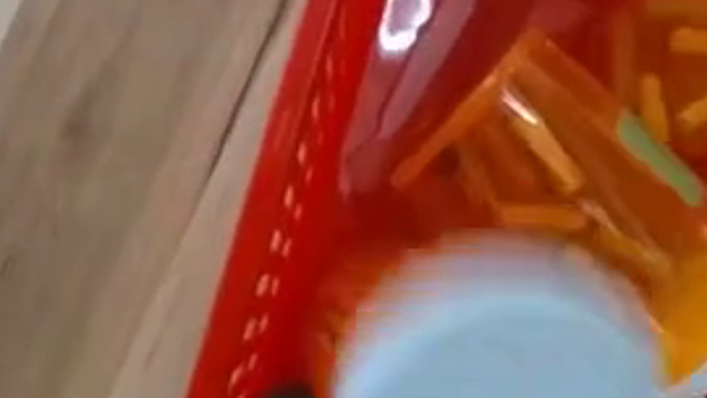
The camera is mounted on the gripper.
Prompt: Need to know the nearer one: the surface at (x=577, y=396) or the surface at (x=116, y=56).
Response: The surface at (x=577, y=396) and the surface at (x=116, y=56) differ in depth, and the closer of them is the surface at (x=577, y=396).

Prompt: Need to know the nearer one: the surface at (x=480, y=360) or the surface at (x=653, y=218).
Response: The surface at (x=480, y=360) and the surface at (x=653, y=218) differ in depth, and the closer of them is the surface at (x=480, y=360).

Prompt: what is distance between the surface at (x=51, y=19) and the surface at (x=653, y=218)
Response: Going straight from the surface at (x=51, y=19) to the surface at (x=653, y=218) covers 4.6 inches.

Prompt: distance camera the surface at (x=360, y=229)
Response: In this image, the depth of the surface at (x=360, y=229) is roughly 6.6 inches.

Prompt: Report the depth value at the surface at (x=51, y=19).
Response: Along the camera's viewing axis, the surface at (x=51, y=19) is 6.6 inches out.

